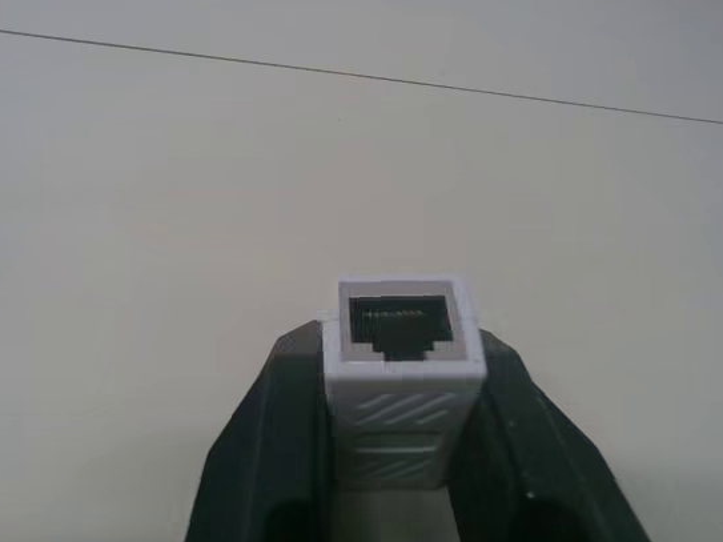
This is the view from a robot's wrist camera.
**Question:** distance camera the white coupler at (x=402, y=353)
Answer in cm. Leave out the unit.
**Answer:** 7.0

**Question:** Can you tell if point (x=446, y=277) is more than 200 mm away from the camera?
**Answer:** Nope

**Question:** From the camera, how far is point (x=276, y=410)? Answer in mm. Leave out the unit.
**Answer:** 65

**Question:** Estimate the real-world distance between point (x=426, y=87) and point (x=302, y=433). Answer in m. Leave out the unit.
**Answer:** 0.153

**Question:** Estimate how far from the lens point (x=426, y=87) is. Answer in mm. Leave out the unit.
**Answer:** 187

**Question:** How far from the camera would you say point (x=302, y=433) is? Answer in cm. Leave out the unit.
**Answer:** 6.2

